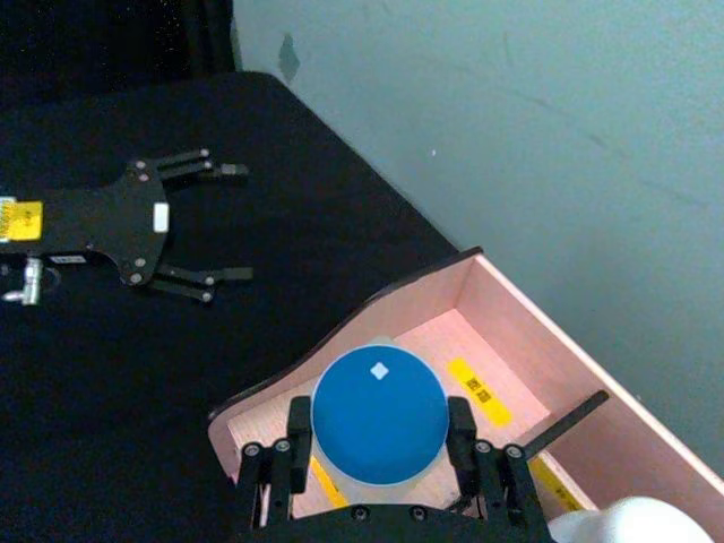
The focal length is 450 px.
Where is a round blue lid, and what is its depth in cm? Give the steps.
Location: (378, 402)
Opposite edges: (380, 345), (380, 483)
Size in pixels = 483 - 345 = 138 px
Physical size ≈ 4.6 cm
Distance = focal length × physical size / size in pixels = 450 × 4.6 / 138 = 15.0 cm
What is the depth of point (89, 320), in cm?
38.4
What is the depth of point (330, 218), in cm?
50.1
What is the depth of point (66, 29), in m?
0.688
